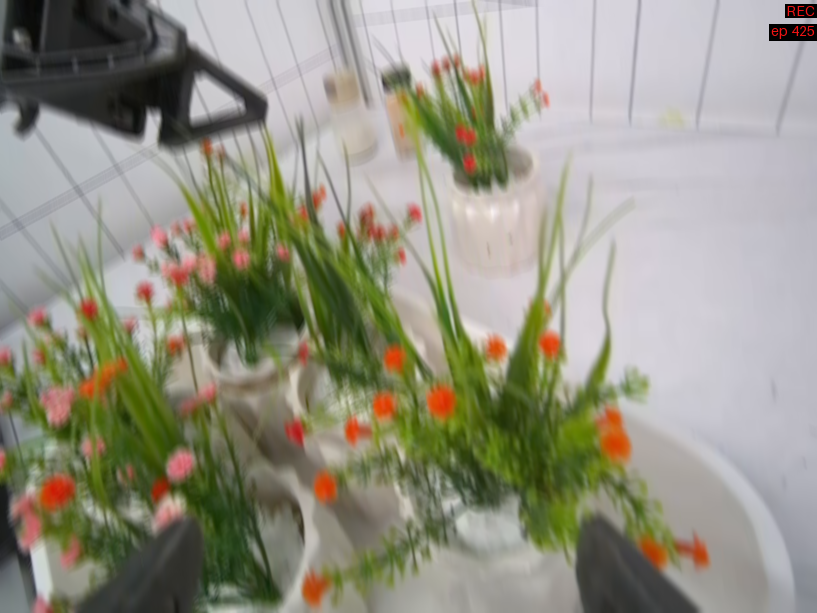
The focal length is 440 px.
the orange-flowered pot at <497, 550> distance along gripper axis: 5.3 cm.
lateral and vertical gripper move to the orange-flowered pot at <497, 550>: Right by 4.3 cm, then down by 8.0 cm.
